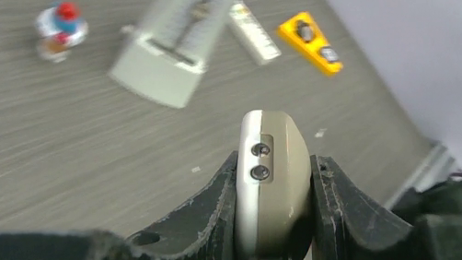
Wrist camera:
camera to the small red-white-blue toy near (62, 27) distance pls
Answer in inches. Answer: 14.7 inches
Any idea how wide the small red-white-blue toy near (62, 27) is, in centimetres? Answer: 4.2 centimetres
